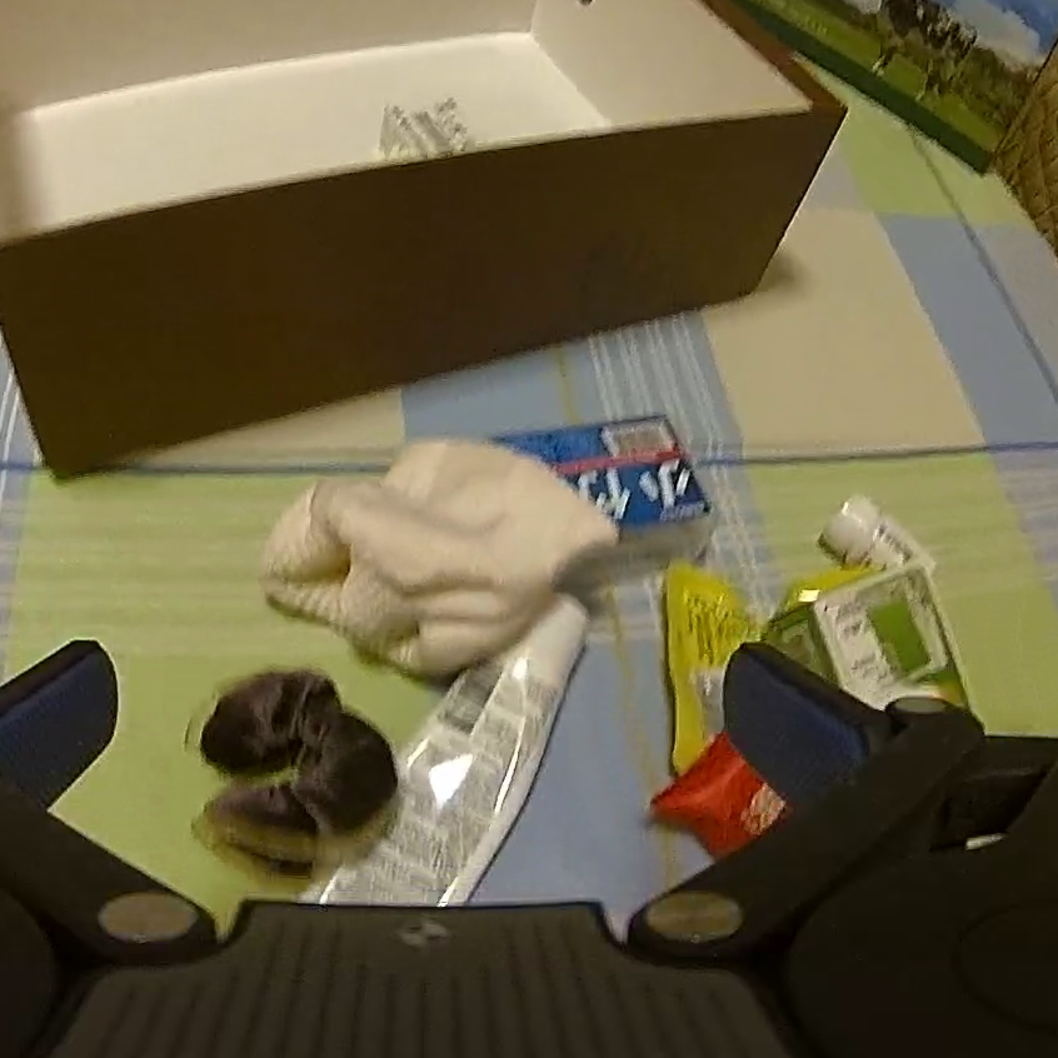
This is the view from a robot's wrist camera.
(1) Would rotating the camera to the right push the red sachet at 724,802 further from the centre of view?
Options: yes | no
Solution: no
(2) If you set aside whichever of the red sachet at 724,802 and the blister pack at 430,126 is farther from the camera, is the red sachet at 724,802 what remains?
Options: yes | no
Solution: yes
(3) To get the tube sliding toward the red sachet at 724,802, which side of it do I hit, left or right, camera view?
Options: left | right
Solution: left
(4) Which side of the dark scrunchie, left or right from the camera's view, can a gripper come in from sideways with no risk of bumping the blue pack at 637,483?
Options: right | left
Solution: left
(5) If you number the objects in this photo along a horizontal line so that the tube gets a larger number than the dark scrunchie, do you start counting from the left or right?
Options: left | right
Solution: left
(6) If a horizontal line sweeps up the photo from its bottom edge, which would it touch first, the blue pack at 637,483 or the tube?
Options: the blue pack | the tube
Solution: the tube
